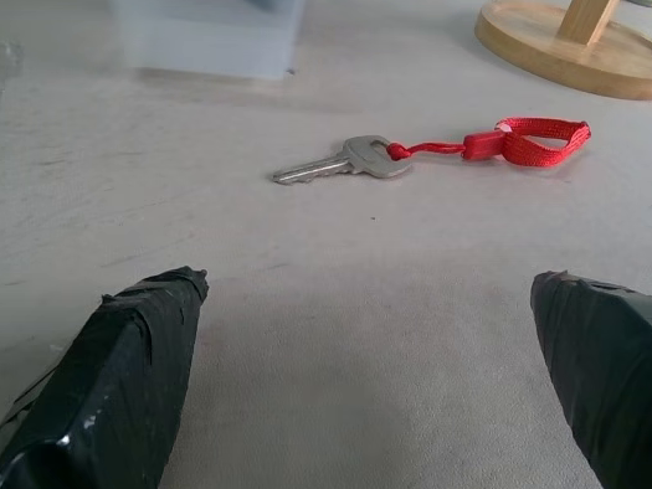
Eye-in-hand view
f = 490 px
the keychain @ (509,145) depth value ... 7.5 inches.
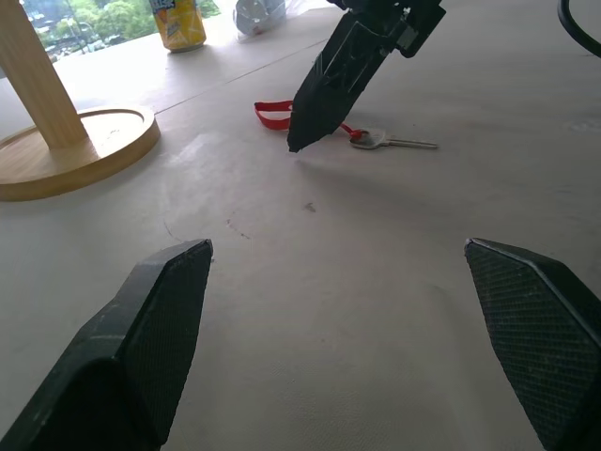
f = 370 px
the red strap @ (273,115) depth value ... 11.0 inches.
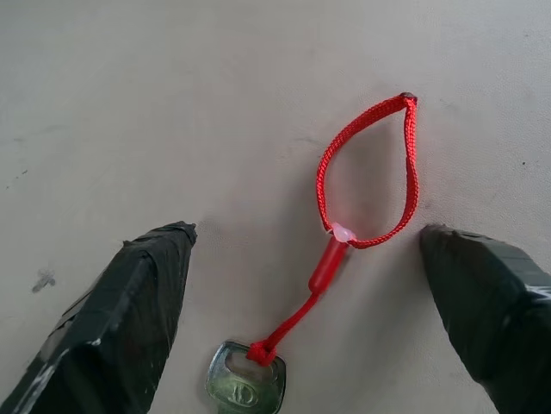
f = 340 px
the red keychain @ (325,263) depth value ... 4.0 inches.
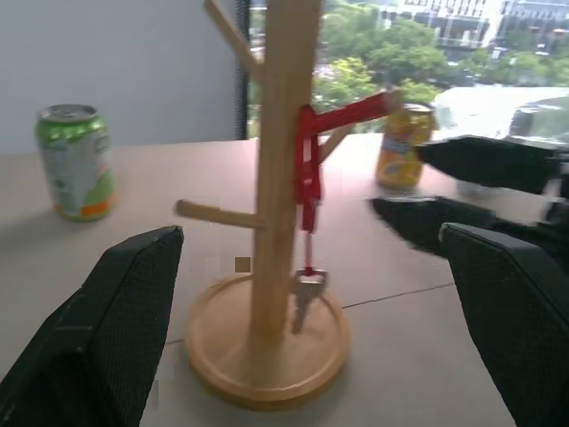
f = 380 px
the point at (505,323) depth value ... 2.9 inches.
